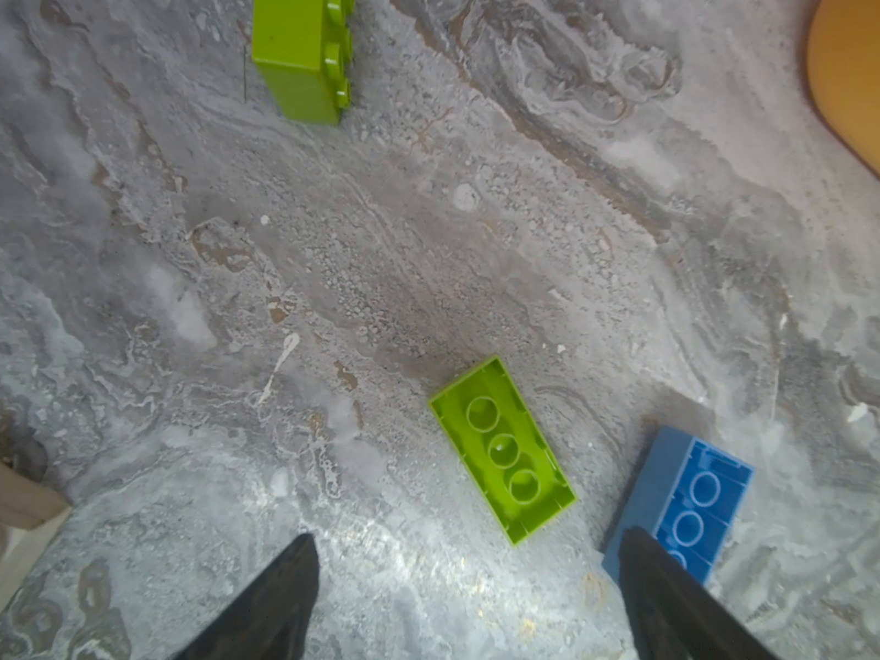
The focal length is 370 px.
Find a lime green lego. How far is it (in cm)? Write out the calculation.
Pixel: (485, 418)
Edge pixels: (461, 376), (547, 521)
Size in the image = √((547 − 461)² + (521 − 376)²) = 169 px
Physical size ≈ 6.3 cm
Depth = focal length × physical size / size in the image = 370 × 6.3 / 169 = 13.8 cm
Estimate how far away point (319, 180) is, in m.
0.140
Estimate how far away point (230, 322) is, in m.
0.137
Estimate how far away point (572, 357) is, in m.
0.158
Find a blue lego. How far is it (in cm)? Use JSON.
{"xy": [690, 487], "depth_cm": 14.5}
